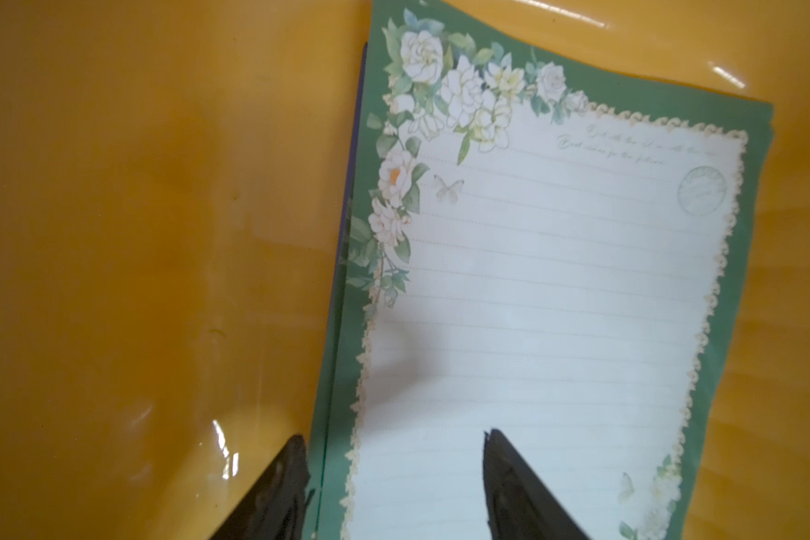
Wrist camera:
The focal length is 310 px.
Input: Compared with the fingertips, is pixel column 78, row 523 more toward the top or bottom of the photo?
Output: Pixel column 78, row 523 is closer to the bottom edge than the fingertips.
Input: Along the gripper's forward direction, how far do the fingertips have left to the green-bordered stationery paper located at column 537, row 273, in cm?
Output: Estimated 4.3 centimeters.
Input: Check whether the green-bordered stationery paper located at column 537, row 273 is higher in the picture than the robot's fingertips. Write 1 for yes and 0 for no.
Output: 1.
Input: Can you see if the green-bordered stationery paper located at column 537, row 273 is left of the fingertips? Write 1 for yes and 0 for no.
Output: 0
